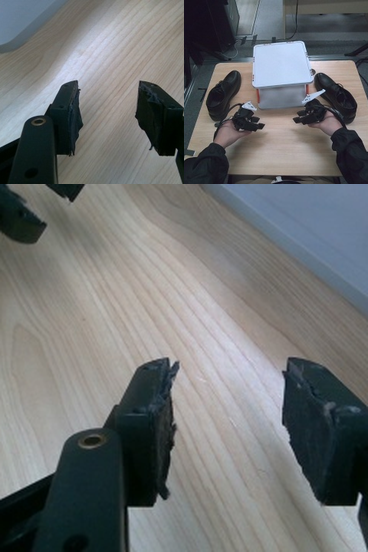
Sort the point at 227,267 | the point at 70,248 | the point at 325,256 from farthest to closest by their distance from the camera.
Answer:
1. the point at 70,248
2. the point at 227,267
3. the point at 325,256

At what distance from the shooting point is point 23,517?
0.07 meters

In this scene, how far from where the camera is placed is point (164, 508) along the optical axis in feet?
0.48

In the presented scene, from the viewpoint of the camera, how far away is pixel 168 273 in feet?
0.65

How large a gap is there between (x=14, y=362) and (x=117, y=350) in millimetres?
67

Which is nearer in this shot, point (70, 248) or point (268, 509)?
point (268, 509)

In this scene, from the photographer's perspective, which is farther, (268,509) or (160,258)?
(160,258)

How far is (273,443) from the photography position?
0.14 metres

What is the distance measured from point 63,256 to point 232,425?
16.5 centimetres

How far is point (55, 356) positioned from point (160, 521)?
11.0 centimetres

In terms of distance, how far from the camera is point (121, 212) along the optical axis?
0.759 feet

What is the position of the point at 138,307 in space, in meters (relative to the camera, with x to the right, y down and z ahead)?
(-0.026, -0.035, 0.194)

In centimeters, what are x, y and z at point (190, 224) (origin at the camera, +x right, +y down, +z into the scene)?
(0.5, -9.0, 20.8)

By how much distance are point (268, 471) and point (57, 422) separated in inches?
4.36

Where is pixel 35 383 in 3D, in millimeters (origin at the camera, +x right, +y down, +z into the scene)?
(-83, 9, 193)

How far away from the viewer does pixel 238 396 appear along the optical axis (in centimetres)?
15.6

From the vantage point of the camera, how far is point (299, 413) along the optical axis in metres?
0.09

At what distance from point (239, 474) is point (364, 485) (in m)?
0.08

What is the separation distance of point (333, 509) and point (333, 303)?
9.5 centimetres

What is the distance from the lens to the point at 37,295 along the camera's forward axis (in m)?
0.22

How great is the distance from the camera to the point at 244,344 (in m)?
0.17

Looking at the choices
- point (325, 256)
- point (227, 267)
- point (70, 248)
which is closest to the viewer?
point (325, 256)
